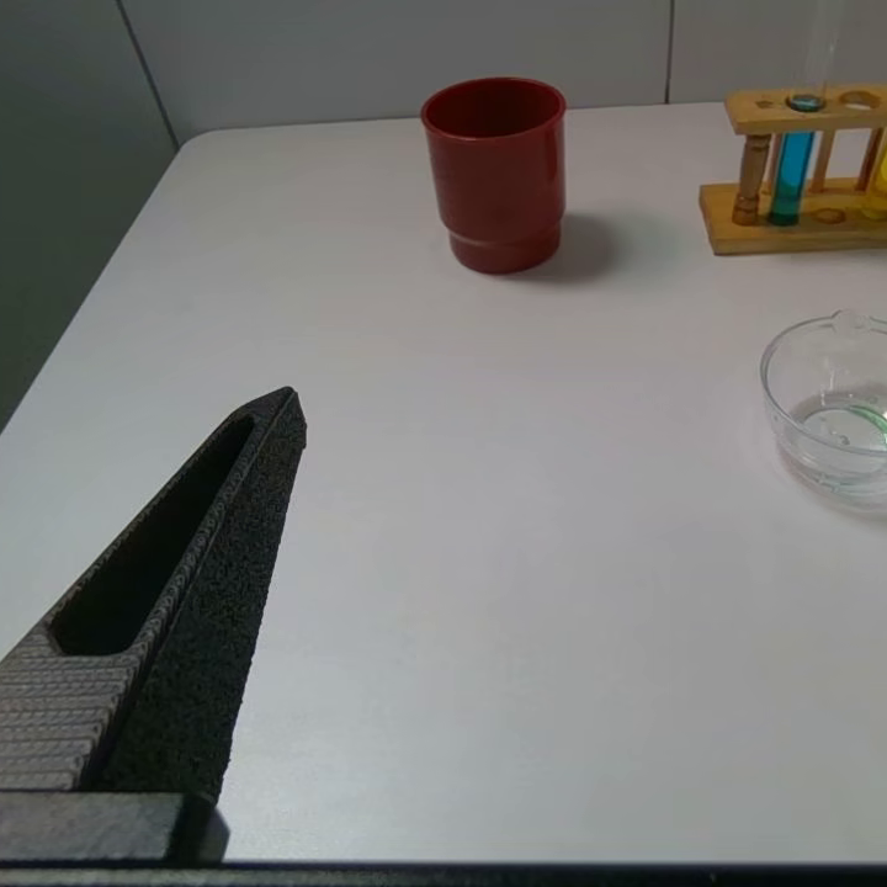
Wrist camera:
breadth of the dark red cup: 2.9 inches
